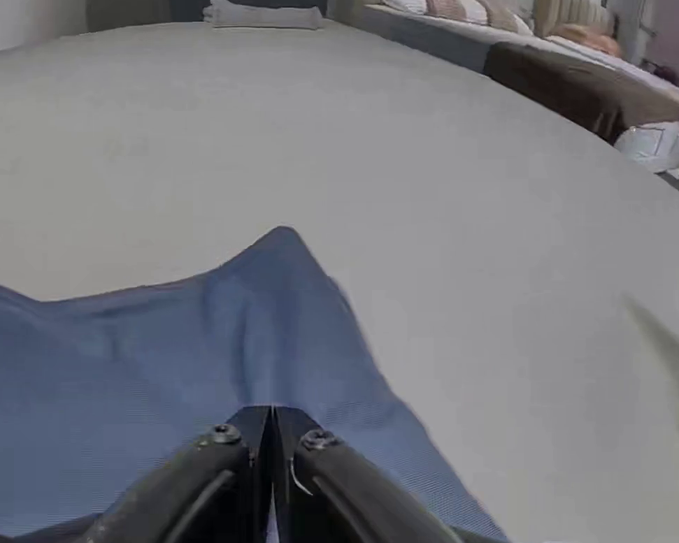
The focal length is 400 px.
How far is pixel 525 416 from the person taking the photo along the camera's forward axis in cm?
17.3

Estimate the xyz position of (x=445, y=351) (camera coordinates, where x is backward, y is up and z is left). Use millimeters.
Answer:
(-195, -40, -54)

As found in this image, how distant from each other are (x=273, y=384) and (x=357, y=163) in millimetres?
218

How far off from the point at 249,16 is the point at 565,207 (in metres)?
0.91

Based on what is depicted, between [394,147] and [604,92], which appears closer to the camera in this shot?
[394,147]

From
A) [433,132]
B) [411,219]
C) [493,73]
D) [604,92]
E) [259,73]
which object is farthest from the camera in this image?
[493,73]

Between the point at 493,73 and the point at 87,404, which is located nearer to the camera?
the point at 87,404

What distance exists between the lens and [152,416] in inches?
5.69

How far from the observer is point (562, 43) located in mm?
3269

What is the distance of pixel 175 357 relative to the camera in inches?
6.43

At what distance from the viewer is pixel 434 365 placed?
0.19 metres

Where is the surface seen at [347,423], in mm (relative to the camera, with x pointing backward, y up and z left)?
(-156, -62, -4)

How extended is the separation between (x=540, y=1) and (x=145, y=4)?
3.97m

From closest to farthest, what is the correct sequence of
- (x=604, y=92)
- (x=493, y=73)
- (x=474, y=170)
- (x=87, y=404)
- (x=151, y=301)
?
(x=87, y=404) < (x=151, y=301) < (x=474, y=170) < (x=604, y=92) < (x=493, y=73)

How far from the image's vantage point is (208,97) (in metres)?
0.41

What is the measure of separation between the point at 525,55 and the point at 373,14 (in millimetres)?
1314

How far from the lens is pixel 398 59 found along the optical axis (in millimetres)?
731

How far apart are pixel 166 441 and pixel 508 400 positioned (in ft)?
0.51

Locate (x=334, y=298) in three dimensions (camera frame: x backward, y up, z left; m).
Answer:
(-0.203, -0.014, 0.002)

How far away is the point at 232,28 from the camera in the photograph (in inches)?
33.03

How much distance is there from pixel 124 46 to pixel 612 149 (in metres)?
0.93

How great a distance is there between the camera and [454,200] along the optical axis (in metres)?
0.30

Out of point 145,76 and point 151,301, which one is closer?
point 151,301
